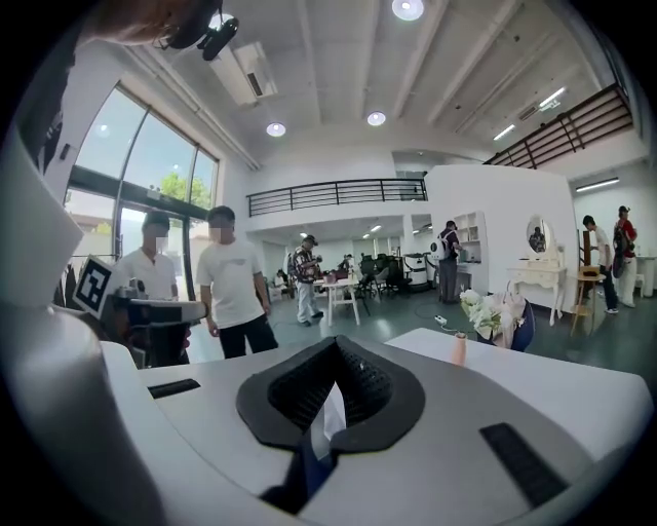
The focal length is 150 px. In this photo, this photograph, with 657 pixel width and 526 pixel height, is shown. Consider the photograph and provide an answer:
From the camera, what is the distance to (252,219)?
447.8 cm

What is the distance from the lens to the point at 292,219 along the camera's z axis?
4.460 metres

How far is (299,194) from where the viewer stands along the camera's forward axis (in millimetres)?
4541

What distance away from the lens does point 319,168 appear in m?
4.515

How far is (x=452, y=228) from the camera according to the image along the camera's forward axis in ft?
8.440

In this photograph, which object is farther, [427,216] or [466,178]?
[427,216]

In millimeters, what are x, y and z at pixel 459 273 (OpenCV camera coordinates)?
(2733, 272, 2827)

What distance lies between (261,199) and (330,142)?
298.5 centimetres

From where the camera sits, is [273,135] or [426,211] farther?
[426,211]

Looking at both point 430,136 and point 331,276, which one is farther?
point 430,136

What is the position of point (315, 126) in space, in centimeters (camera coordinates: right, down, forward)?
(-63.2, -465.4, 434.2)

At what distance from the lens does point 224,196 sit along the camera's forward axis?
134.77 inches

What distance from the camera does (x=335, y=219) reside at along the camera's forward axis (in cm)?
445.3

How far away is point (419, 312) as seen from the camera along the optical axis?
2.565m

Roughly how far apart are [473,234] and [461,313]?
1763 mm

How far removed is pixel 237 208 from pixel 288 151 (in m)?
2.549

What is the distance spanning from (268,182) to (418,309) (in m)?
5.513

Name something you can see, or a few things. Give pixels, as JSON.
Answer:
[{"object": "table", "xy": [535, 382]}]
